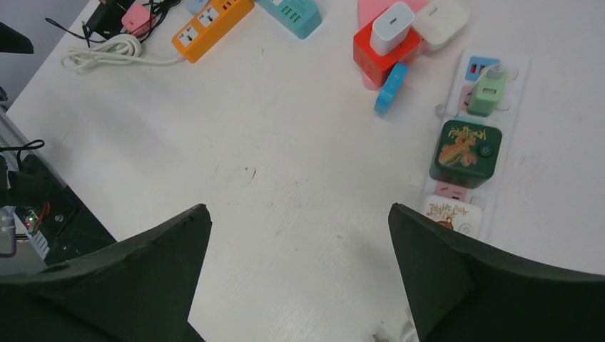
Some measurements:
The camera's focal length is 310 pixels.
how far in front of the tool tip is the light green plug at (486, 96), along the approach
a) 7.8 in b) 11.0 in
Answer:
a
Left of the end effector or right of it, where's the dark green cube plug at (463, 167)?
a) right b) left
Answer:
a
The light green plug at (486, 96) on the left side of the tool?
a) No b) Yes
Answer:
a
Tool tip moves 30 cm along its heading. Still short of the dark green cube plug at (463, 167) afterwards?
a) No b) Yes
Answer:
a
